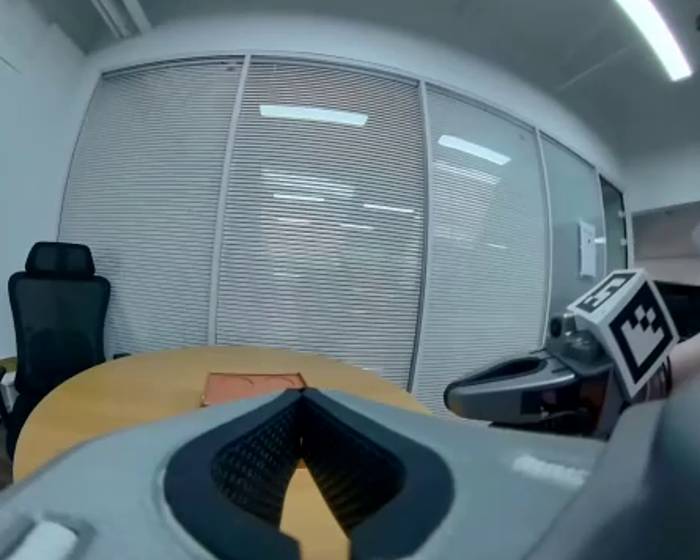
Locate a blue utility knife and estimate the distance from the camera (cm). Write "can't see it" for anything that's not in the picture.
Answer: can't see it
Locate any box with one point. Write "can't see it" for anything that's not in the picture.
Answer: (252,389)
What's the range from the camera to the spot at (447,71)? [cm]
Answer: Approximately 135.5 cm
